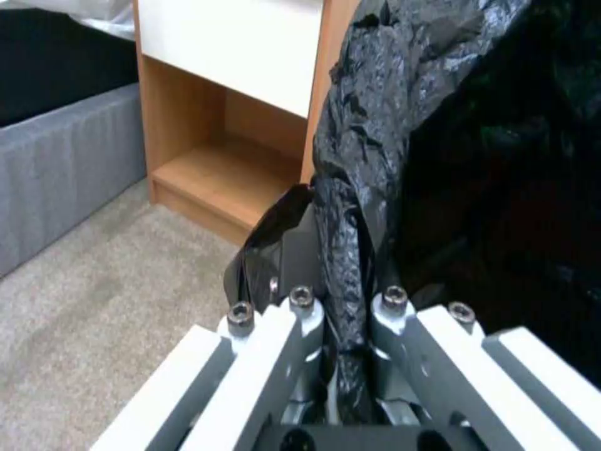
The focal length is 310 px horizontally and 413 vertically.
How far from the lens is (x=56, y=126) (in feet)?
1.922

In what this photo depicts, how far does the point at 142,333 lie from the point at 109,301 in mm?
89

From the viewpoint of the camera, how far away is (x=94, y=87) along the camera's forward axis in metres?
0.658

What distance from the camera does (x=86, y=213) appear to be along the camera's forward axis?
684mm

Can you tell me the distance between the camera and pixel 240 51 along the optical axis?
0.520 metres

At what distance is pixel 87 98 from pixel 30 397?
0.450 meters

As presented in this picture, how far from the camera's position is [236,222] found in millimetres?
681

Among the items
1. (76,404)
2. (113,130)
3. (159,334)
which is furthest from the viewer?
(113,130)

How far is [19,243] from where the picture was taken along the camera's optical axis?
1.855 feet

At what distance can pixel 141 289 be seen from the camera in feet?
1.935

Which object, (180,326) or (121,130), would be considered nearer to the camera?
(180,326)

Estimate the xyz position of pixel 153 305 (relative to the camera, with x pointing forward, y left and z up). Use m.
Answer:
(0.569, 0.271, -0.113)

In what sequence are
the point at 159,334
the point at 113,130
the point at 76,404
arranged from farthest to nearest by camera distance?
the point at 113,130, the point at 159,334, the point at 76,404

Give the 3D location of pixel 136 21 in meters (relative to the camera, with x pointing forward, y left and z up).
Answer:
(0.582, 0.312, 0.291)

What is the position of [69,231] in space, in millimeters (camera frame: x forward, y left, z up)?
(654, 493, -11)

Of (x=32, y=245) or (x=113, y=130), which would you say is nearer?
(x=32, y=245)

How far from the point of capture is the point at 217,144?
88.7cm

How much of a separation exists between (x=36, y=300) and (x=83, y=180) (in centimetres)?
21.2

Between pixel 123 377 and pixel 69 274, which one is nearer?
pixel 123 377

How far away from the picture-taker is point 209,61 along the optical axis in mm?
553

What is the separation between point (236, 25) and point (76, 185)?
0.434 m

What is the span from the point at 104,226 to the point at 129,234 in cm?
6.0

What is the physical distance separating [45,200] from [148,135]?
217 mm
